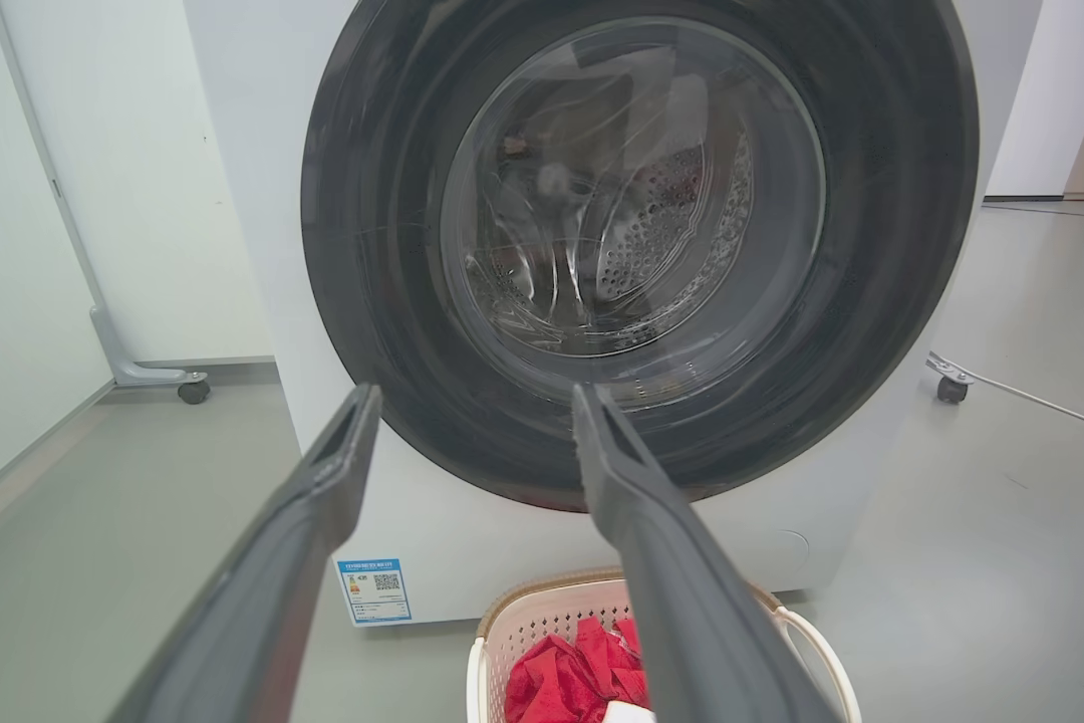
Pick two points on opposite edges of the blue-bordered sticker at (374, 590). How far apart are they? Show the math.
Actual span ≈ 7.1 cm
Edges: (346, 596), (404, 584)
Span in the image = √((404 - 346)² + (596 - 584)²) = 59 px
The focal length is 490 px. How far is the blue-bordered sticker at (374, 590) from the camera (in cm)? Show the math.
Distance from the camera = focal length × actual span / span in the image = 490 × 7.1 / 59 = 59.0 cm
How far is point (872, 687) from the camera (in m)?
0.52
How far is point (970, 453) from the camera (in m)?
0.84
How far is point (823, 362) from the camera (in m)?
0.41
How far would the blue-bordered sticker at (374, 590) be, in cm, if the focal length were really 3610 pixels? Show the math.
Distance from the camera = focal length × actual span / span in the image = 3610 × 7.1 / 59 = 434.4 cm
